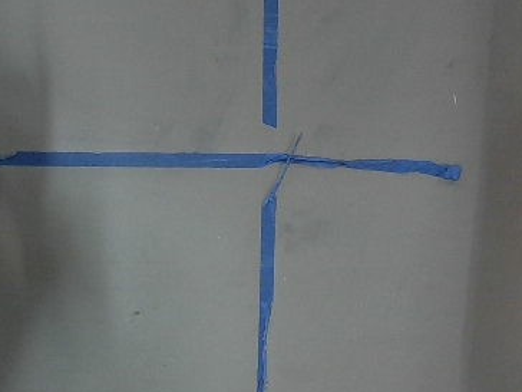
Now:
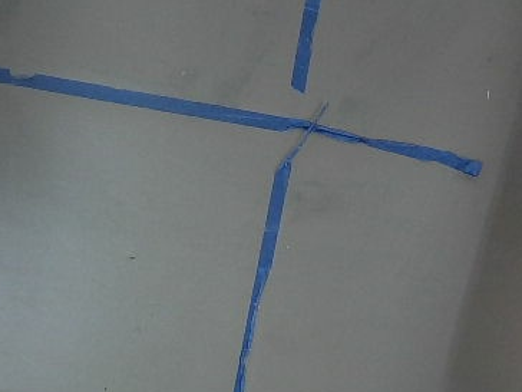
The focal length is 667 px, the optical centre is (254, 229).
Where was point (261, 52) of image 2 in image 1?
[229, 95]
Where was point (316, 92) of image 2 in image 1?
[288, 125]
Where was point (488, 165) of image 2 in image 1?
[467, 168]
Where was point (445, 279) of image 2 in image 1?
[445, 284]
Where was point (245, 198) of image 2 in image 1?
[237, 238]
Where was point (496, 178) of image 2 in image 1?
[478, 179]
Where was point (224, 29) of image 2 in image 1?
[190, 80]
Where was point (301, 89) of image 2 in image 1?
[273, 124]
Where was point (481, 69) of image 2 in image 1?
[443, 77]
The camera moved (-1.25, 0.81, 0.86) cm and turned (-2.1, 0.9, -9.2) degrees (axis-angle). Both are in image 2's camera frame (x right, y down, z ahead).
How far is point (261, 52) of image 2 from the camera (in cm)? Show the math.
Same point in image 1: (229, 95)
Lens distortion: small
Without the rotation = (229, 95) rotated by (2.1, -0.9, 9.2) degrees = (242, 66)
Disparity in x = 242 - 261 = -19 px
Pixels from centre = 242 - 254 = -12 px
Depth = (focal length * move right - pixels from centre * move ahead) / disparity = (667 * (-1.25) - (-12) * 0.86) / (-19) = (-833.75 - (-10.32)) / (-19) = -823.43 / (-19) = 43.3 cm
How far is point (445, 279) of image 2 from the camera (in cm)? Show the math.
Same point in image 1: (445, 284)
Lens distortion: small
Without the rotation = (445, 284) rotated by (2.1, -0.9, 9.2) degrees = (424, 288)
Disparity in x = 424 - 445 = -21 px
Pixels from centre = 424 - 254 = 170 px
Depth = (focal length * move right - pixels from centre * move ahead) / disparity = (667 * (-1.25) - 170 * 0.86) / (-21) = (-833.75 - 146.2) / (-21) = -979.95 / (-21) = 46.7 cm
